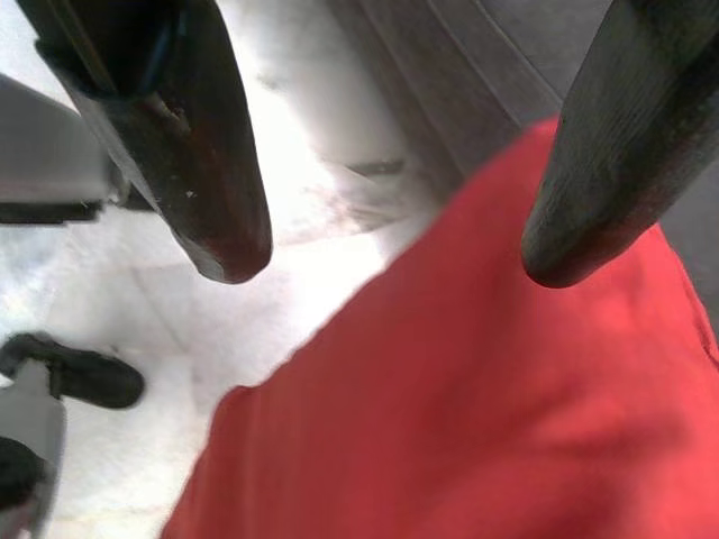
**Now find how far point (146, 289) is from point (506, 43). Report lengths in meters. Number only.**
0.540

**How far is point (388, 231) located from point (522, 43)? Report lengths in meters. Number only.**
0.382

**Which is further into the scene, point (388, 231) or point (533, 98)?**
point (388, 231)

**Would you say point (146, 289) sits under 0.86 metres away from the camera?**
yes

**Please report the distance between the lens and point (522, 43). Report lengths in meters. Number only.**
0.365

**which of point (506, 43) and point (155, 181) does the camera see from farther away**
point (506, 43)

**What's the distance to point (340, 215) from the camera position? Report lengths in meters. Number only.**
0.691

